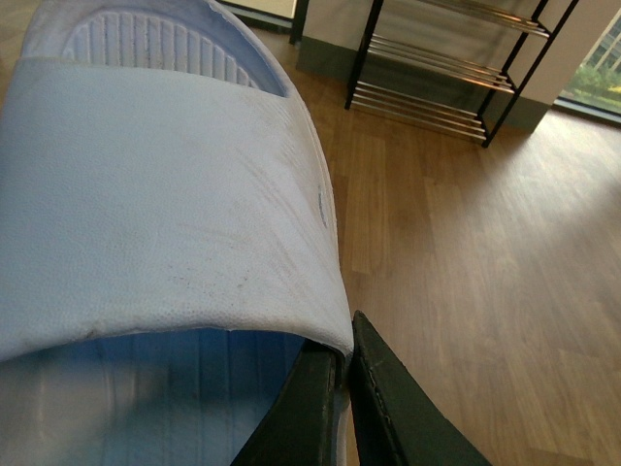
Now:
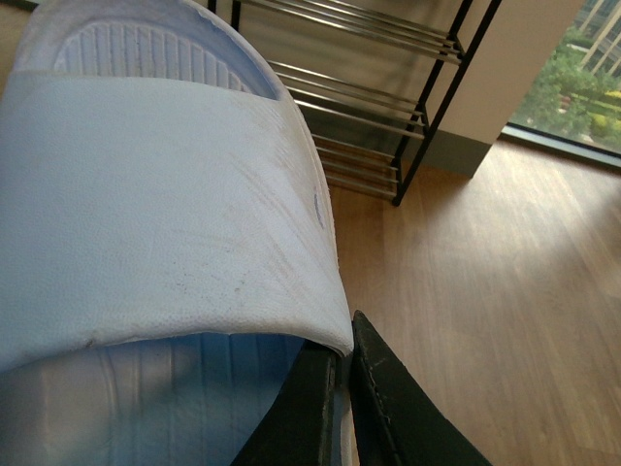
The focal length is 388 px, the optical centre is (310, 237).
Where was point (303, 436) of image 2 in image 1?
on the gripper
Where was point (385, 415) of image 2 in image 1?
on the gripper
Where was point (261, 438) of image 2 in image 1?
on the gripper
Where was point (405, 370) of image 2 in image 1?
on the gripper
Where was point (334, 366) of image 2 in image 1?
on the gripper
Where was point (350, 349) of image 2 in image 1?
on the gripper
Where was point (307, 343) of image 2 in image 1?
on the gripper
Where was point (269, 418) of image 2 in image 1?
on the gripper
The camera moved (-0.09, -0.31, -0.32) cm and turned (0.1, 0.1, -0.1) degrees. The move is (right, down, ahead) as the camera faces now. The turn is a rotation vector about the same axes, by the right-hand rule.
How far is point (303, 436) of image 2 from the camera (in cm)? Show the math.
In image 1: it moves with the camera, so can't triangulate
Depth by eye ≈ 6.0 cm
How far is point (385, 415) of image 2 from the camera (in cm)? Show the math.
In image 1: it moves with the camera, so can't triangulate
Depth by eye ≈ 6.5 cm
